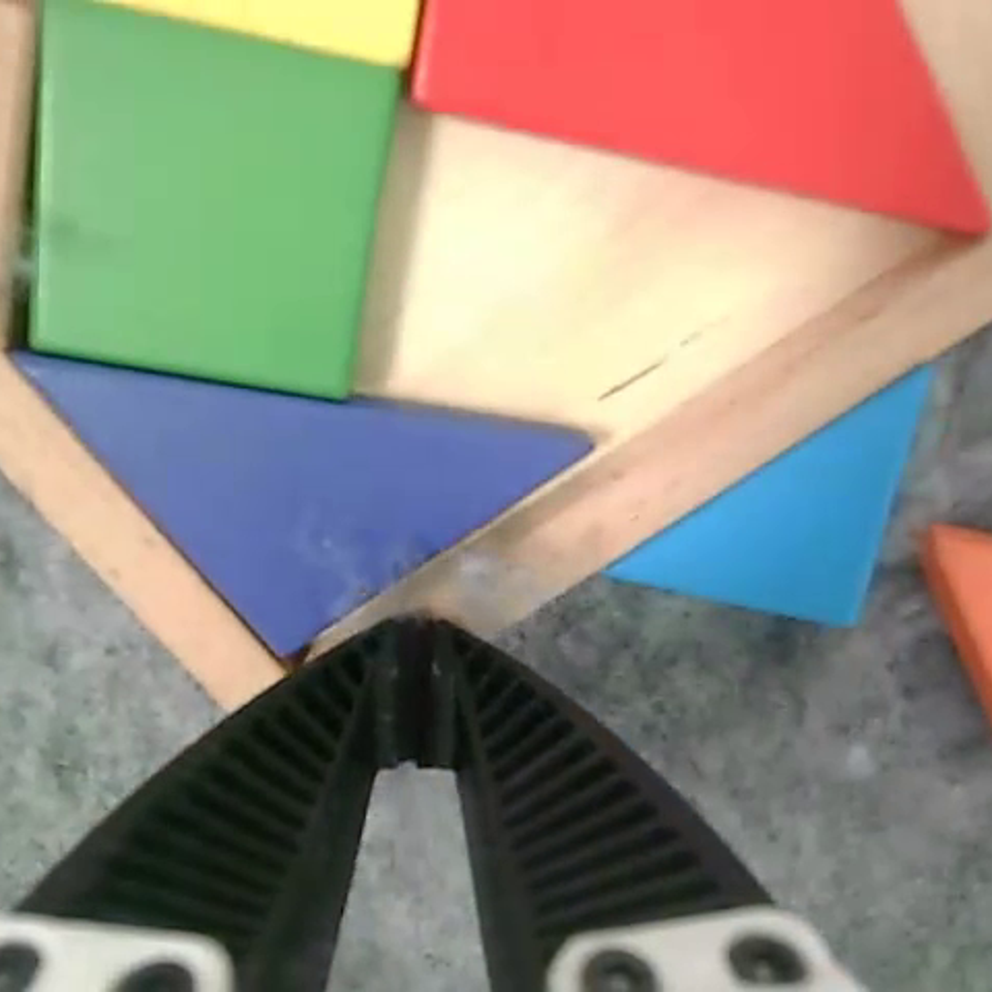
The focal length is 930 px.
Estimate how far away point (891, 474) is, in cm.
11.7
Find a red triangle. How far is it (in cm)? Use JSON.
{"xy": [693, 85], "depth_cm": 10.2}
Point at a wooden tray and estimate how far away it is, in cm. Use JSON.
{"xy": [714, 439], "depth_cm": 11.7}
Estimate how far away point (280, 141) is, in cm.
10.0
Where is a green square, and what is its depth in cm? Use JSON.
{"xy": [199, 197], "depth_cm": 10.1}
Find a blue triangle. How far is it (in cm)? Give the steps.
Location: (302, 476)
Endpoints: (269, 646), (303, 398)
Span in the image = √((303 − 269)² + (646 − 398)²) = 250 px
Real span ≈ 3.2 cm
Distance from the camera = focal length × real span / span in the image = 930 × 3.2 / 250 = 11.9 cm
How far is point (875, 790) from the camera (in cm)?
14.2
